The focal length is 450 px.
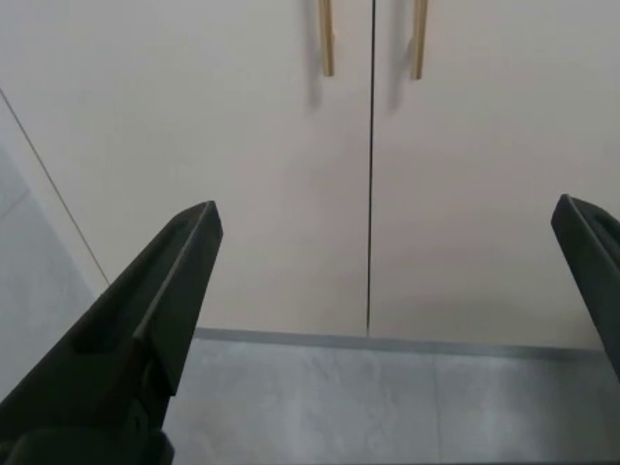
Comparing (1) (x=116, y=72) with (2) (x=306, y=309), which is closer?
(1) (x=116, y=72)

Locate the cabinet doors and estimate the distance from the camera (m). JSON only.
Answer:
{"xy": [522, 187], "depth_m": 0.476}

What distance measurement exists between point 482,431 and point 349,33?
0.619 metres

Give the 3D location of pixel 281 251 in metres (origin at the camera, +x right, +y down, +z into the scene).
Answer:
(-0.036, 0.024, 0.589)

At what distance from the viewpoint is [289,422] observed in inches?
28.66

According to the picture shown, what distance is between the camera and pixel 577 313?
1.980ft

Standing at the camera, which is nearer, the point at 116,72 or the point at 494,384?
the point at 116,72

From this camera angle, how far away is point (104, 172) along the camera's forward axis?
0.544m

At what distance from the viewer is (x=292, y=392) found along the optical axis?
0.764 meters

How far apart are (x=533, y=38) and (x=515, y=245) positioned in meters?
0.252

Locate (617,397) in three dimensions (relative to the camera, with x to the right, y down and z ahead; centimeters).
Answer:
(51.6, 27.8, 70.6)

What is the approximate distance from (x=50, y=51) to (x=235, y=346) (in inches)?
21.65

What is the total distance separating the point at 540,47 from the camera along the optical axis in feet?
1.234

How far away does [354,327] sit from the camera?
68.2 cm

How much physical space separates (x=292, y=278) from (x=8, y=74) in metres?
0.381

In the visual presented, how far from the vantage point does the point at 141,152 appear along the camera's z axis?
20.31 inches

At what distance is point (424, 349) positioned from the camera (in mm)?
791
